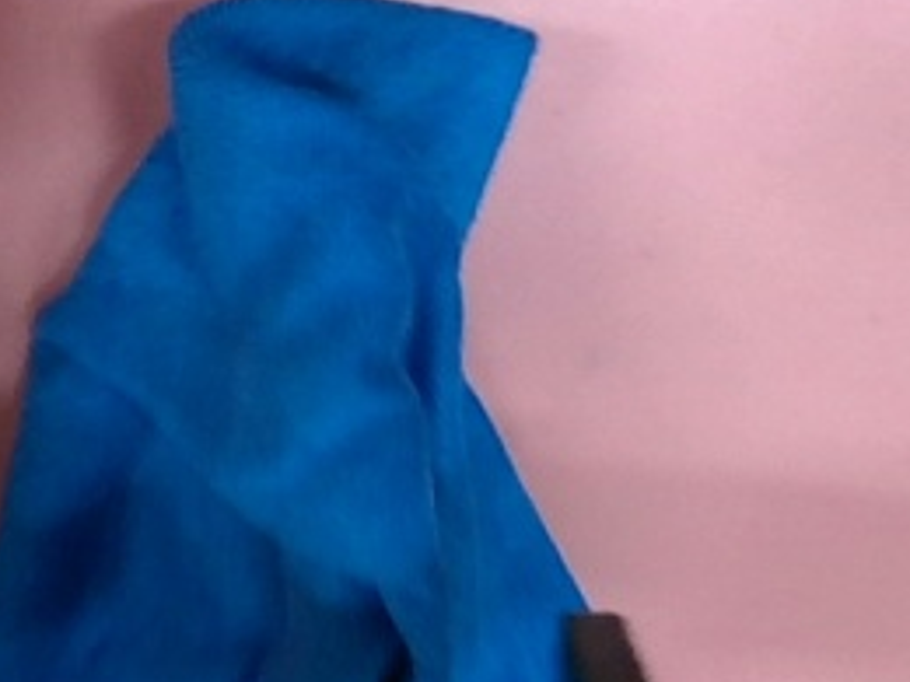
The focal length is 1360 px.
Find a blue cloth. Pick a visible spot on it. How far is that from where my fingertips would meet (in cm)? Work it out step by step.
Where the fingertips would meet: at (269, 669), depth ≈ 16.4 cm
Blue cloth: at (274, 582), depth ≈ 18.6 cm
Forward = object depth - fingertip depth = 18.6 - 16.4 = 2.2 cm
Right of the fingertips ≈ -0.1 cm
Down from the fingertips ≈ -0.4 cm
Distance = √(forward² + right² + down²) = √(2.2² + (-0.1)² + (-0.4)²) = 2.2 cm
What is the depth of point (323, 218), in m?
0.18
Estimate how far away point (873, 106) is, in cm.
22.7
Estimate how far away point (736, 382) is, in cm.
23.6
